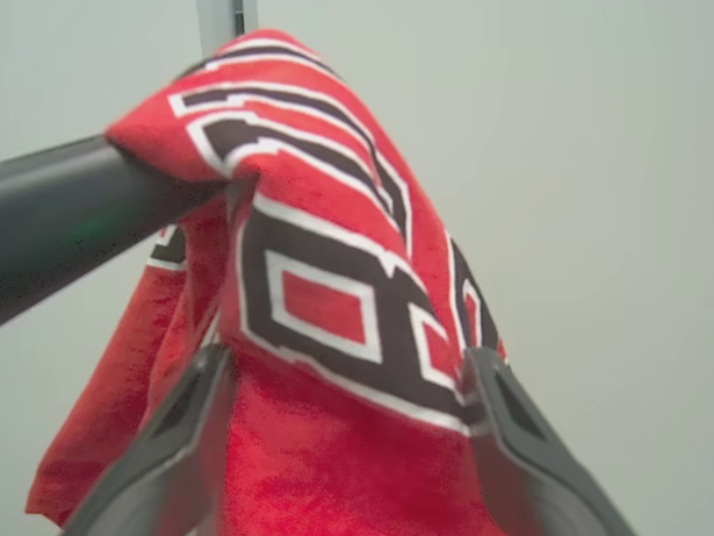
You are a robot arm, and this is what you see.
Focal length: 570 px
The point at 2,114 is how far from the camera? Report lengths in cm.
It's about 50.1 centimetres away.
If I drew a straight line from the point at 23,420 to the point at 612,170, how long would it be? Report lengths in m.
About 0.647 metres, straight-line.
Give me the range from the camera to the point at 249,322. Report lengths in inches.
Roughly 4.4 inches from the viewpoint.
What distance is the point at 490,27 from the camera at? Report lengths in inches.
Its depth is about 23.6 inches.
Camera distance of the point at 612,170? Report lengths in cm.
Close to 57.8 centimetres.
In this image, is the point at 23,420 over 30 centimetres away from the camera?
Yes.
